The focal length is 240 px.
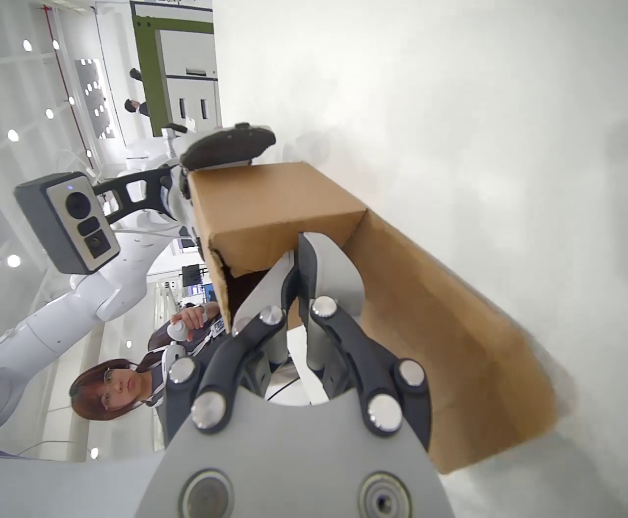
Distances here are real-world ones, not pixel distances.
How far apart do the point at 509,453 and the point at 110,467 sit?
49.4cm

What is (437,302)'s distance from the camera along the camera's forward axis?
90mm

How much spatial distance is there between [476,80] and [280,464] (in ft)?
0.36

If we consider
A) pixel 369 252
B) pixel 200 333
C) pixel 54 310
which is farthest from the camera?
pixel 200 333

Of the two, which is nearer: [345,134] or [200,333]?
[345,134]

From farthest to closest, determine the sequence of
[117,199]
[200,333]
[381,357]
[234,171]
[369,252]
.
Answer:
[200,333] > [117,199] > [234,171] > [369,252] > [381,357]

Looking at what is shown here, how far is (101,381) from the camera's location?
735 mm

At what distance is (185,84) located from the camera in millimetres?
1253

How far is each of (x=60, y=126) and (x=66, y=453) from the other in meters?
6.16

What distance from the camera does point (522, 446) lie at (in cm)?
6.7

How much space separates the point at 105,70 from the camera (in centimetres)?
473.5

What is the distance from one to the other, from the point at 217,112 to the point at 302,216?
1.71m

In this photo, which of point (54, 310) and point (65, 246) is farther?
point (54, 310)

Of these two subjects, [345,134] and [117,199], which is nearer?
[345,134]

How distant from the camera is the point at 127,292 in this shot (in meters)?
0.41

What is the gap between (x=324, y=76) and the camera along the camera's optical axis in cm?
13.4

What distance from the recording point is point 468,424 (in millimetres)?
83

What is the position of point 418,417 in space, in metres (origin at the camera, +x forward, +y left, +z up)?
(0.058, -0.030, -0.044)

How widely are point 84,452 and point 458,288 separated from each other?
5.52m

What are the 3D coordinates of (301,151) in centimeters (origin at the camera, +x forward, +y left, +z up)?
(18.1, 0.3, 7.5)

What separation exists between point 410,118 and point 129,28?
7.26 metres

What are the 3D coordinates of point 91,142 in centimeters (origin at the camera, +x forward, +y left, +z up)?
(539.6, 522.2, 256.4)

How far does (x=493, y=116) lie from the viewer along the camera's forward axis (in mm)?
61
